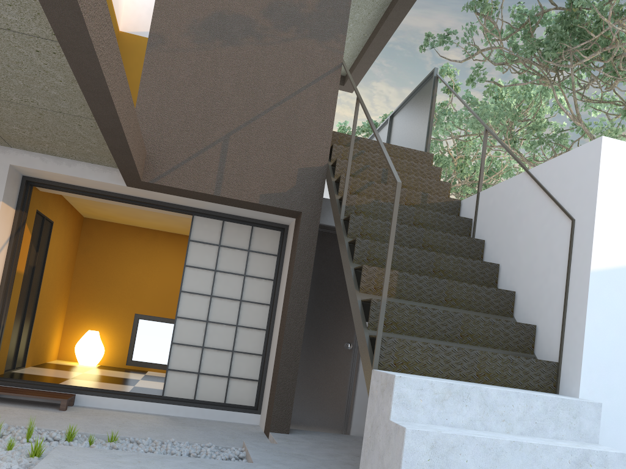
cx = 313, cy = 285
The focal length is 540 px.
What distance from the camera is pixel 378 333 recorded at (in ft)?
9.58

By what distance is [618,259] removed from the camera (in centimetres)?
309

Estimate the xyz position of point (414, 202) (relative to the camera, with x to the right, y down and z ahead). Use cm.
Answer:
(88, -71, 464)

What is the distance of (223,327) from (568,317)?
333 centimetres

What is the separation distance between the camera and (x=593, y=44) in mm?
5773

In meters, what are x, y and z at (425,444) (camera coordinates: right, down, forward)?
(0.49, 0.70, 2.38)

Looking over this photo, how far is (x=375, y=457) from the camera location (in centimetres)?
266

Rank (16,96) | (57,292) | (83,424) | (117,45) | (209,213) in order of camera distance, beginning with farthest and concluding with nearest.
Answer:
(57,292) > (209,213) > (83,424) > (16,96) > (117,45)

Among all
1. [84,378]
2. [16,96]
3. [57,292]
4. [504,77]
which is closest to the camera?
[16,96]

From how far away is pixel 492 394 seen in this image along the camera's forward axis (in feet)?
8.80

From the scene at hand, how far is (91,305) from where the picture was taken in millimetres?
7721

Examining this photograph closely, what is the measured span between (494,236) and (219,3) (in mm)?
3198

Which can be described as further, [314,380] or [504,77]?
[504,77]

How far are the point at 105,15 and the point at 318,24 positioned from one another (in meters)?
3.02

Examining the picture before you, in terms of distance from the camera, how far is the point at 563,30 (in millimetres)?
5198

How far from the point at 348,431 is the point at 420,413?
275cm

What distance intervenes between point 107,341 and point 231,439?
4006mm

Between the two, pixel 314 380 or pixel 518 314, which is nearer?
pixel 518 314

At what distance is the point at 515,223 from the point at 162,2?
357cm

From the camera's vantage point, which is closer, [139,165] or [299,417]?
[139,165]

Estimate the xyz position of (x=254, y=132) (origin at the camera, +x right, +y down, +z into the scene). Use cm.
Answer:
(-53, -138, 486)

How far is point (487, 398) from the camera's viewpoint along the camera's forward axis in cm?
268

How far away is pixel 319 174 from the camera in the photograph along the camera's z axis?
4966 millimetres
